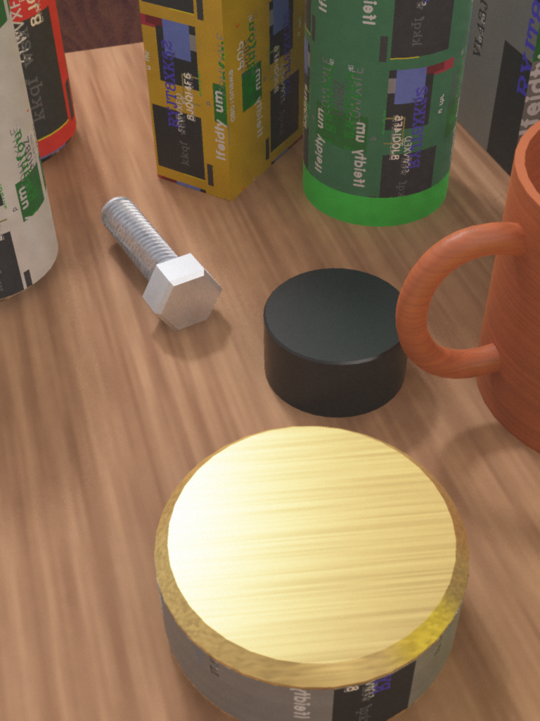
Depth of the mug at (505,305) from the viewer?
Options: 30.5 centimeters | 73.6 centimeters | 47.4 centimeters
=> 30.5 centimeters
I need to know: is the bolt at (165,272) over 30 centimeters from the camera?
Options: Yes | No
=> Yes
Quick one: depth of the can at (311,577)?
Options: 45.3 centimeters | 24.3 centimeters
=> 24.3 centimeters
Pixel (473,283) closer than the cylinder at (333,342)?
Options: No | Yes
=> No
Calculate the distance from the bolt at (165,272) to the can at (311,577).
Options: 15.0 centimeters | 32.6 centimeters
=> 15.0 centimeters
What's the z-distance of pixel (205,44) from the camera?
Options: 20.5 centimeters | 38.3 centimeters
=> 38.3 centimeters
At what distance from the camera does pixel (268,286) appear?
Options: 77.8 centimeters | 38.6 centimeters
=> 38.6 centimeters
